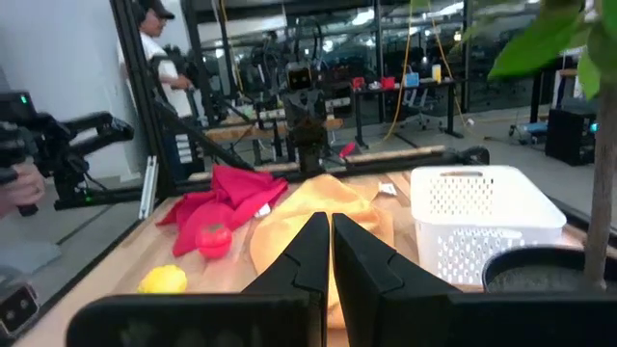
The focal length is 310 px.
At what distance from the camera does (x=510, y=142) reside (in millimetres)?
3852

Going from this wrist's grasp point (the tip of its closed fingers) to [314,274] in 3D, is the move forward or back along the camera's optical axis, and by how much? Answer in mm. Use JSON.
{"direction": "back", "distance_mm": 44}

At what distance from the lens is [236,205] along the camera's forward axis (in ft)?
2.072

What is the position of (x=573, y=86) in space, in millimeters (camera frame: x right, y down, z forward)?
(2735, -880, 3191)

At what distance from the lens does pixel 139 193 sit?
792 mm

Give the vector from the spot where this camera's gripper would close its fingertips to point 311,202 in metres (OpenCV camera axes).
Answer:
(-0.001, 0.038, 0.474)

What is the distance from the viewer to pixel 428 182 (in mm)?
503

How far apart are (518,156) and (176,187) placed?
362.7 cm

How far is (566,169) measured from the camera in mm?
2852

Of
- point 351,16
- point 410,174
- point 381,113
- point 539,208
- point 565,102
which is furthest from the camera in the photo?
point 381,113

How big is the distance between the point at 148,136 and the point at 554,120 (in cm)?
372.9

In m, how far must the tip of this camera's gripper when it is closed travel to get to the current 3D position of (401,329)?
0.056

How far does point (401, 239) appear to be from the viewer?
0.471 m

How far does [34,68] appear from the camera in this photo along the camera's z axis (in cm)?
308.5

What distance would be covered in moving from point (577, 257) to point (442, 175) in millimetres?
262

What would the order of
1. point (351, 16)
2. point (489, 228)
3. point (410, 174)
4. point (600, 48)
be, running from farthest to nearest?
point (351, 16), point (410, 174), point (489, 228), point (600, 48)

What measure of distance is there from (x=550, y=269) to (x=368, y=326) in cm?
25.3

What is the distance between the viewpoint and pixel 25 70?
10.083 feet

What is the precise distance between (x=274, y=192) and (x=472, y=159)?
475mm

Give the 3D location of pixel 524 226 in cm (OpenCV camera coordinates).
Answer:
(21.5, 5.3, 30.7)

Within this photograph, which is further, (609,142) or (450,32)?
(450,32)

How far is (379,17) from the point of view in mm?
4227

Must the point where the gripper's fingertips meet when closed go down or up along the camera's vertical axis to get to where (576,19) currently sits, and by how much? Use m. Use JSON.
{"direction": "up", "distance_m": 0.080}

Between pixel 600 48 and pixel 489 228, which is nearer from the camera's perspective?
pixel 600 48

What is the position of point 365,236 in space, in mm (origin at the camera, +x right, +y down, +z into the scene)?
(16, 18, 86)

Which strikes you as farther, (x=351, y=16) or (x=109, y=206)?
(x=351, y=16)

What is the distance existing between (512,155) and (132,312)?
403.7cm
